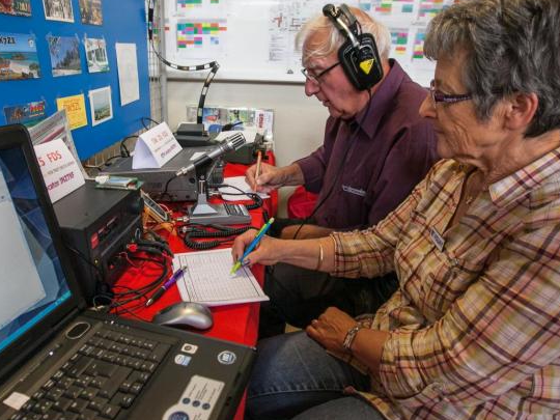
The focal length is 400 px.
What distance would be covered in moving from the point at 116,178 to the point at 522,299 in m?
0.83

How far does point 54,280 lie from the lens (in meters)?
0.57

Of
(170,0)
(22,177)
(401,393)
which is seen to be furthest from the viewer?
(170,0)

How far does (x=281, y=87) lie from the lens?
2213 mm

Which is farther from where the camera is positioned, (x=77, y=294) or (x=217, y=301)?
(x=217, y=301)

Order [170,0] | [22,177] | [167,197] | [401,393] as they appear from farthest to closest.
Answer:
[170,0]
[167,197]
[401,393]
[22,177]

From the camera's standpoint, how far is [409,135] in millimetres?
1151

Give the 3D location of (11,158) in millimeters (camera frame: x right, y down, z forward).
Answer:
(-354, -68, 494)

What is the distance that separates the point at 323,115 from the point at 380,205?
3.95 feet

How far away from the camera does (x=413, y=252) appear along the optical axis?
89cm

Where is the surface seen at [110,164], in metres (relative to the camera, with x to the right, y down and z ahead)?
(-0.58, -0.16, 1.31)

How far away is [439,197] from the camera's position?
0.91 m

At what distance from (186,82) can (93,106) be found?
0.98 metres

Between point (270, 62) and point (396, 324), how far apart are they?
1670 mm

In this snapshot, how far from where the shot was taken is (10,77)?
880mm

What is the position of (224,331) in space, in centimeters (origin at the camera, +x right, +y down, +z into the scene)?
(-10, 22, 71)

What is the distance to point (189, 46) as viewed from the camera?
2133mm

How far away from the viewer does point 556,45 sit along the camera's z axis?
24.7 inches

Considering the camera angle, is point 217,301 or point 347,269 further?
point 347,269

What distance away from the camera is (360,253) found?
107cm

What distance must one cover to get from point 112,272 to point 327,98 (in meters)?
0.89

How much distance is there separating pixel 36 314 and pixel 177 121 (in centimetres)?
190

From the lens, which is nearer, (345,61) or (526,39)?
(526,39)
